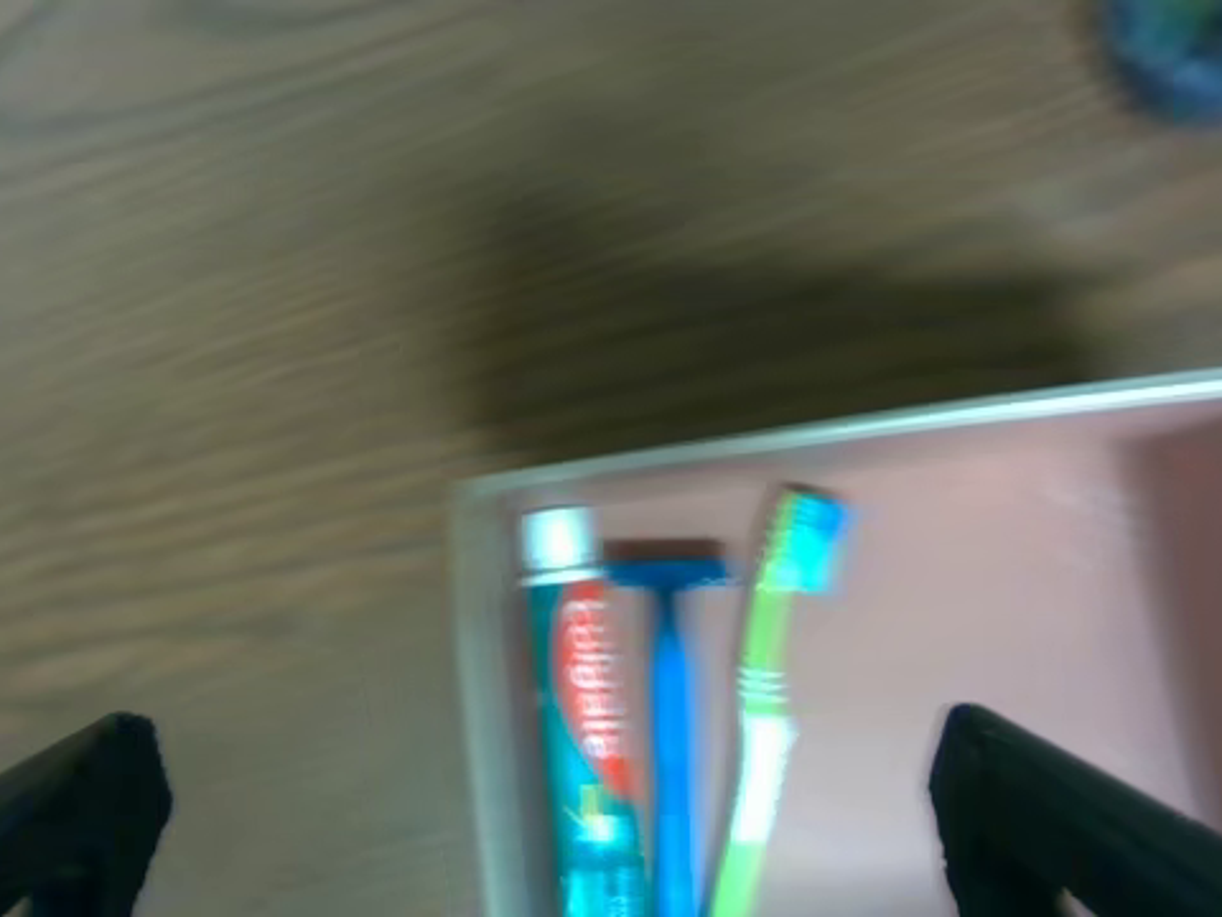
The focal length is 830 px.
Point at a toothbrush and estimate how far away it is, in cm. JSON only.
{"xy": [808, 513], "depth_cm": 26.1}
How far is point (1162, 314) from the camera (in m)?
0.259
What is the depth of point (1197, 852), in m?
0.061
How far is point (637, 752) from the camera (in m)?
0.259
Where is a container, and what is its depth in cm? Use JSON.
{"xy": [1090, 571], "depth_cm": 25.0}
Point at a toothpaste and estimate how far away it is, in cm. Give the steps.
Pixel: (599, 867)
Edges: (543, 718), (624, 709)
Span in the image = √((624 − 543)² + (718 − 709)²) = 81 px
Actual span ≈ 2.5 cm
Distance from the camera = focal length × actual span ÷ span in the image = 830 × 2.5 ÷ 81 = 25.6 cm
